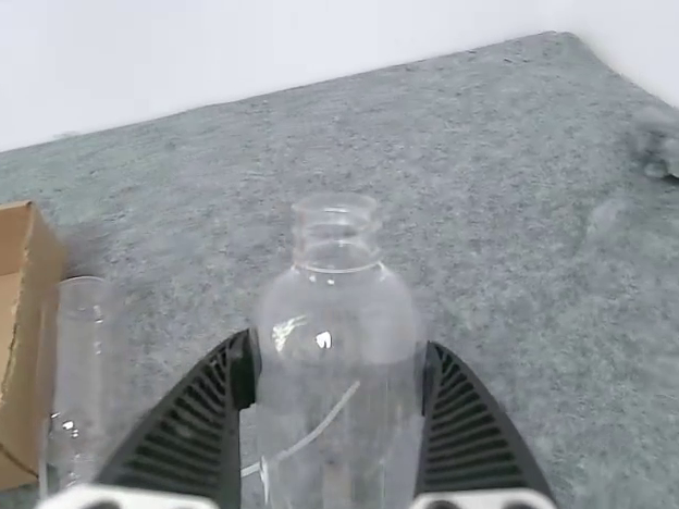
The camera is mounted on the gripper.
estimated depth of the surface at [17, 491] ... 239 mm
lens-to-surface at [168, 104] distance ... 450 mm
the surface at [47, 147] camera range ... 435 mm
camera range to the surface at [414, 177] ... 367 mm
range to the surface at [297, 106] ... 443 mm
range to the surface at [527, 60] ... 469 mm
